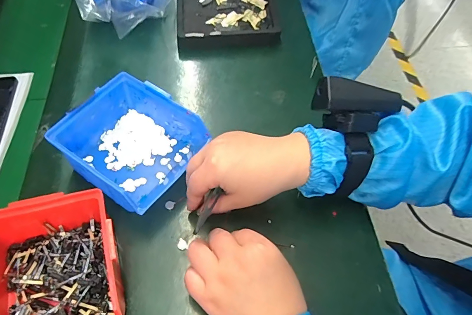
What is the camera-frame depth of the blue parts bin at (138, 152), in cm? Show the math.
Edges: (89, 97), (176, 182)
Physical size parallel to the image plane ≈ 13.9 cm
Size in the image = √((176 - 89)² + (182 - 97)²) = 122 px
Focal length ≈ 320 px
Depth = focal length · physical size / size in the image = 320 · 13.9 / 122 = 36.5 cm
